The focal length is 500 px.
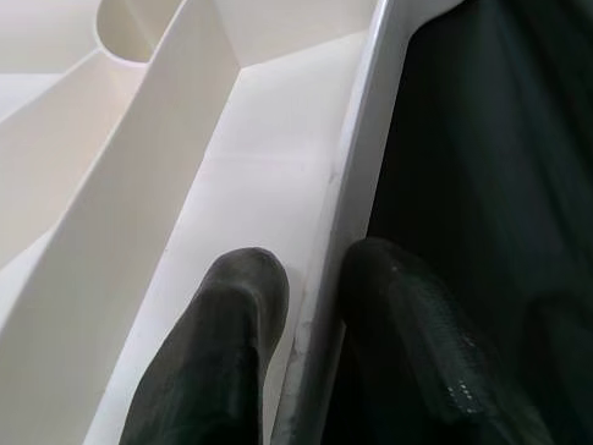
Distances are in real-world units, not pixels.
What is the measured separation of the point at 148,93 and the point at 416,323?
10.4 centimetres

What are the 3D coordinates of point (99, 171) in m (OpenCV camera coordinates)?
(-0.048, -0.012, 0.119)

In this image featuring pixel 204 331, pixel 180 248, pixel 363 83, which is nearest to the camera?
pixel 204 331

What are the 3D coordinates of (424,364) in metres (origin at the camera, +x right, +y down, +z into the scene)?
(0.016, 0.018, 0.063)

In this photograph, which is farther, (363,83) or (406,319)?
(363,83)

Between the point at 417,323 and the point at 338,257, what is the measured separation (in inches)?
1.08

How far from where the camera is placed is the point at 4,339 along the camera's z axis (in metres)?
0.094

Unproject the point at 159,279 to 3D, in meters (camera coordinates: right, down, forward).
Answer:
(-0.039, 0.016, 0.138)

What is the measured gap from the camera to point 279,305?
81mm

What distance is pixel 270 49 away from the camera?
177mm

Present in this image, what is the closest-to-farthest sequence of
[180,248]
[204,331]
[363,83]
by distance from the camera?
[204,331] → [363,83] → [180,248]

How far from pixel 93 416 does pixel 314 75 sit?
0.399 feet

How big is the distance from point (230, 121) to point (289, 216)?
0.050 metres

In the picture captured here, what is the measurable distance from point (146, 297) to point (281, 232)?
1.65 inches

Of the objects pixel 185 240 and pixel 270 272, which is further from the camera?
pixel 185 240

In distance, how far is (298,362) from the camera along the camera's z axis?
7.3 centimetres

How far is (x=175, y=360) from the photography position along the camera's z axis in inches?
2.65

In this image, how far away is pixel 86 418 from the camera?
11.6 centimetres

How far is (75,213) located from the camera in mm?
110

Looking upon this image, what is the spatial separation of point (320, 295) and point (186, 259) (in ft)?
0.218

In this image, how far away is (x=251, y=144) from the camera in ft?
0.526

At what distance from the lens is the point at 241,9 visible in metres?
0.170
